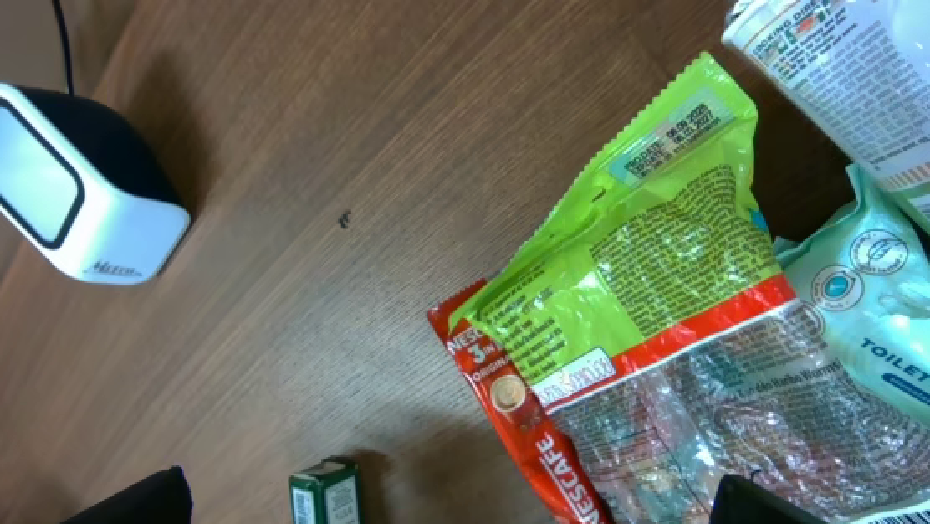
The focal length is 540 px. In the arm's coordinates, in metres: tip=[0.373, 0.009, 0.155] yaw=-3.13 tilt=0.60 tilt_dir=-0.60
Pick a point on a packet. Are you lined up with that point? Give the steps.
Packet: at (649, 320)
Going straight down, the gripper lands at: (616, 366)
Error right in the image: about 0.012 m
Error up in the image: about 0.019 m
Image right, in the arm's axes = (cos(yaw), sin(yaw)) = (cos(-3.13), sin(-3.13)) = (-1.000, -0.012)
Image up, in the arm's axes = (-sin(yaw), cos(yaw)) = (0.012, -1.000)
Move = error right * image right + error up * image up = 0.012 * (-1.000, -0.012) + 0.019 * (0.012, -1.000) = (-0.012, -0.019) m
New position = tip + move = (0.373, 0.009) + (-0.012, -0.019) = (0.361, -0.010) m
Distance to move = sqrt((-0.012)^2 + (-0.019)^2) = 0.022 m
Lined up (within 0.02 m)? 0.022 >= 0.02, so no
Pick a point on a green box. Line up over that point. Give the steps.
Green box: at (327, 488)
Going straight down, the gripper lands at: (616, 366)
Error right in the image: about -0.158 m
Error up in the image: about -0.089 m
Image right, in the arm's axes = (cos(yaw), sin(yaw)) = (cos(-3.13), sin(-3.13)) = (-1.000, -0.012)
Image up, in the arm's axes = (-sin(yaw), cos(yaw)) = (0.012, -1.000)
Move = error right * image right + error up * image up = -0.158 * (-1.000, -0.012) + (-0.089) * (0.012, -1.000) = (0.157, 0.091) m
New position = tip + move = (0.373, 0.009) + (0.157, 0.091) = (0.530, 0.100) m
Distance to move = sqrt(0.157^2 + 0.091^2) = 0.181 m
Lined up before the move (within 0.02 m)? 0.181 >= 0.02, so no
